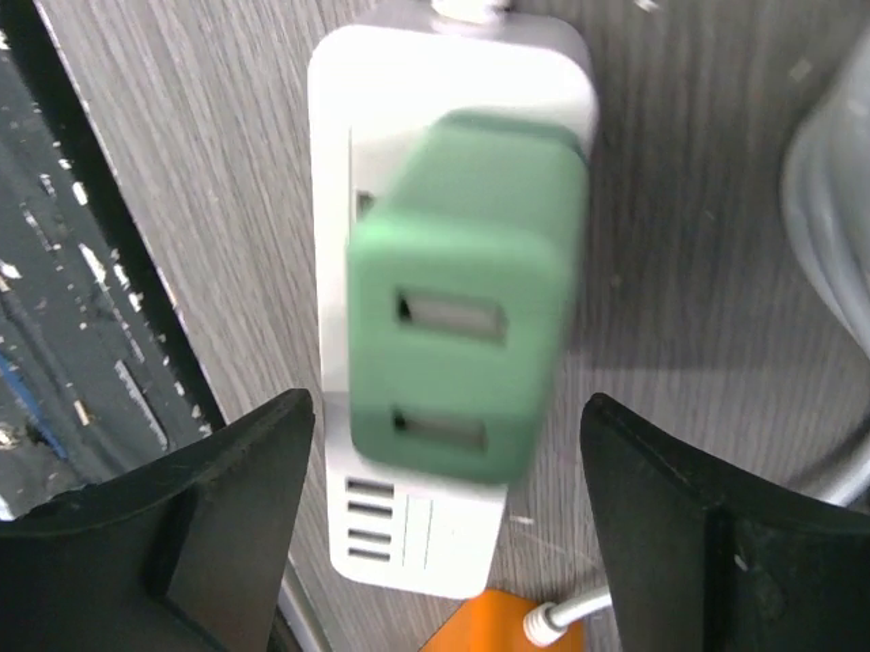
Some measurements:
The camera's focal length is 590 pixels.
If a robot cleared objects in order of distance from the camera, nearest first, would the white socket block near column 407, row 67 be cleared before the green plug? no
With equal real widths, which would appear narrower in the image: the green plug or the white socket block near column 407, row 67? the white socket block
